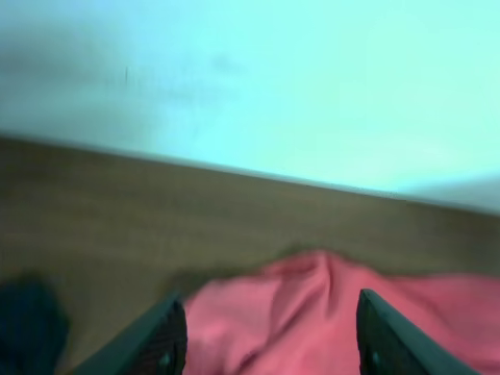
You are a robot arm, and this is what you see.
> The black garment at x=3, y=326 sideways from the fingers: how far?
0.257 meters to the left.
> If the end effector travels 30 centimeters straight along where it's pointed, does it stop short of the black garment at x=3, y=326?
No.
